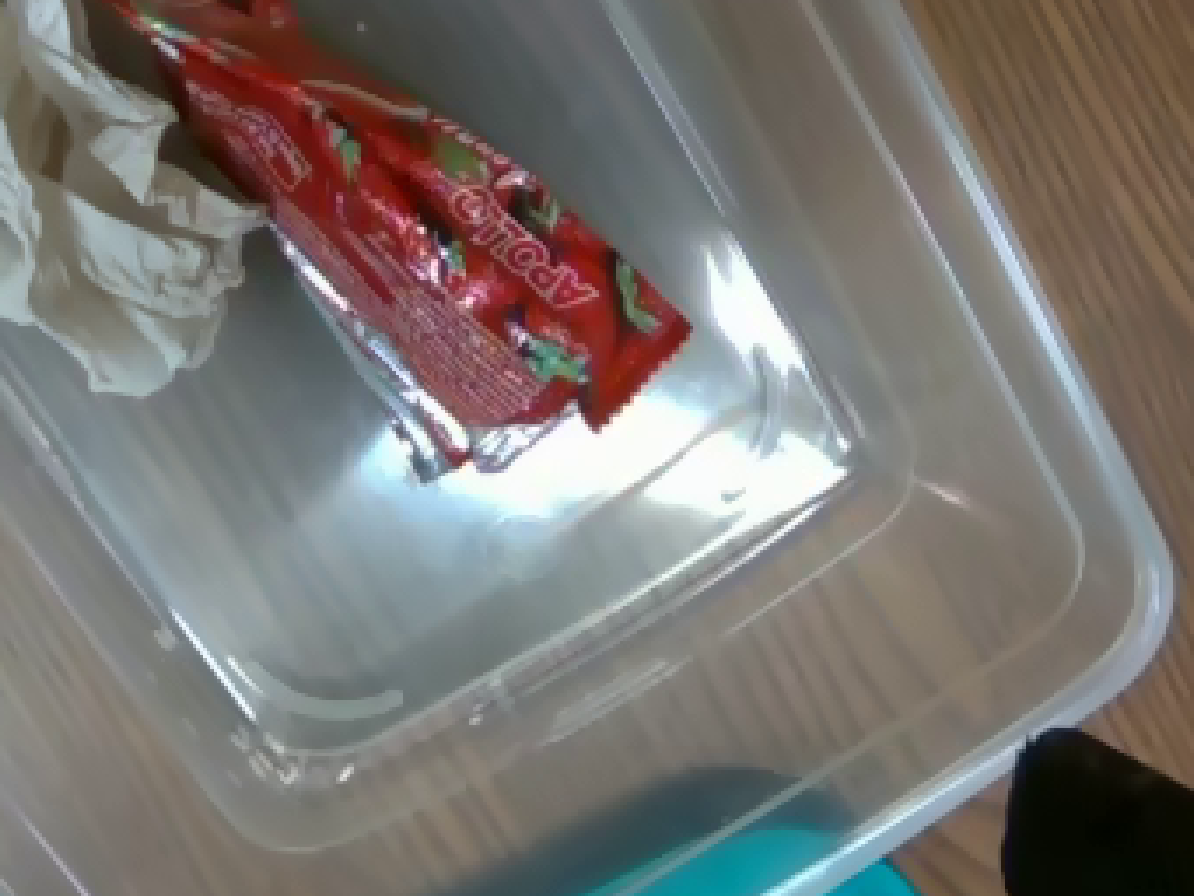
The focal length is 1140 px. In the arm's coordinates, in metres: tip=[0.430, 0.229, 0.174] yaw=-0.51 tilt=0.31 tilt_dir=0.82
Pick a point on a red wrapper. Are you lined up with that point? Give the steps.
Red wrapper: pixel (509, 330)
Where the gripper would land: (413, 417)
Gap right in the picture ≈ 0.019 m
Gap up in the picture ≈ 0.021 m
Picture right, in the arm's axes = (cos(yaw), sin(yaw)) = (cos(-0.51), sin(-0.51)) = (0.873, -0.488)
Picture up, in the arm's axes = (-sin(yaw), cos(yaw)) = (0.488, 0.873)
Move = gap right × picture right + gap up × picture up = 0.019 × (0.873, -0.488) + 0.021 × (0.488, 0.873) = (0.027, 0.009) m
New position = tip + move = (0.430, 0.229) + (0.027, 0.009) = (0.457, 0.238) m
Length of the move = √(0.027² + 0.009²) = 0.028 m
Lined up (within 0.02 m)? 0.028 ≥ 0.02, so no
